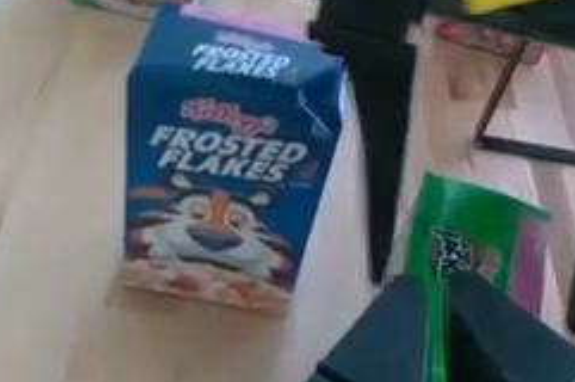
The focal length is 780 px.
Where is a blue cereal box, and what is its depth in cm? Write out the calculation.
Location: (237, 87)
Opposite edges: (126, 140), (325, 178)
Apparent size = √((325 - 126)² + (178 - 140)²) = 203 px
Physical size ≈ 7.1 cm
Distance from the camera = focal length · physical size / apparent size = 780 · 7.1 / 203 = 27.3 cm
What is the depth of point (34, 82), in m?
0.40
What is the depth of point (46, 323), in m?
0.31
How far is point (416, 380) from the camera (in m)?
0.07
